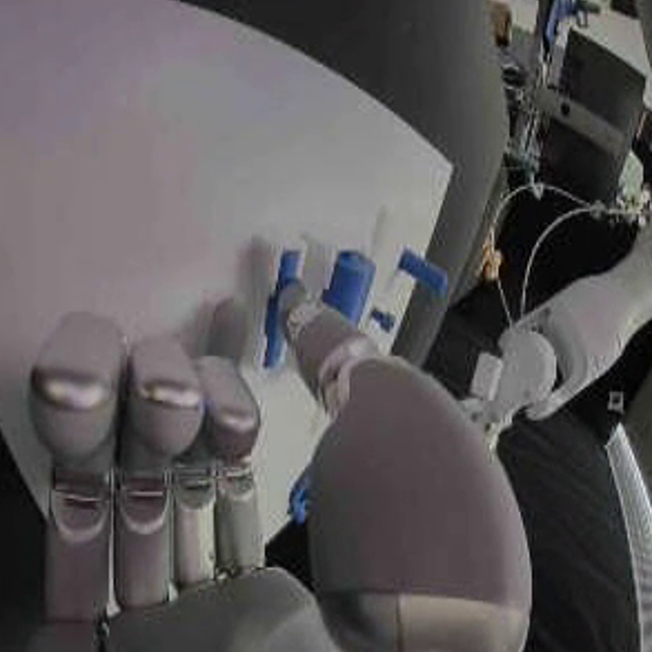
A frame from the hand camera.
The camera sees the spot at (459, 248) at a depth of 539 mm.
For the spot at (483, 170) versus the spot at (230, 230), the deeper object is the spot at (483, 170).
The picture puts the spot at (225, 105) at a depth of 92 mm.
